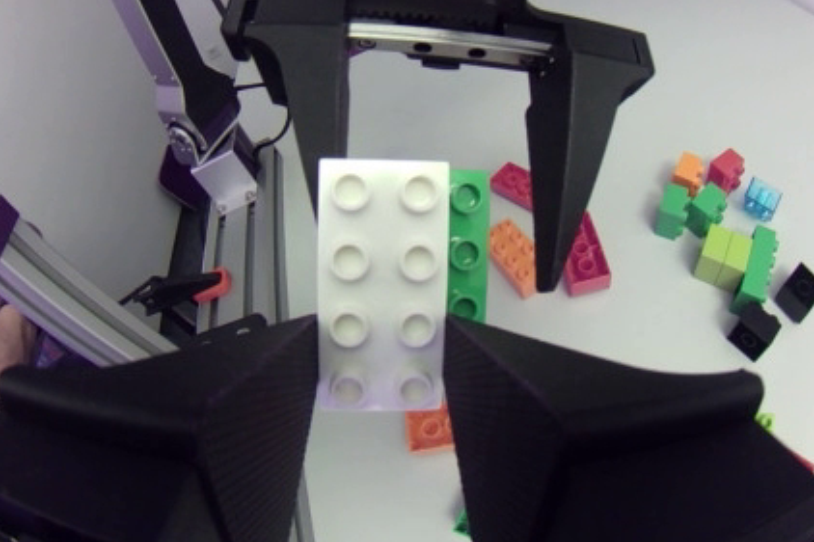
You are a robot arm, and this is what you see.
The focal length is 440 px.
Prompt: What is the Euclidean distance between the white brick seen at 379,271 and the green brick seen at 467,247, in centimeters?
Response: 3 cm.

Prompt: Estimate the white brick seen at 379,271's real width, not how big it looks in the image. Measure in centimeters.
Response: 3 cm.

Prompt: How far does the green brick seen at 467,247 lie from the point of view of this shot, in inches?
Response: 5 in.

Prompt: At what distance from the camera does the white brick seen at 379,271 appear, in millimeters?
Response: 107 mm.

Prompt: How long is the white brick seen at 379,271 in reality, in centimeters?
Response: 6 cm.

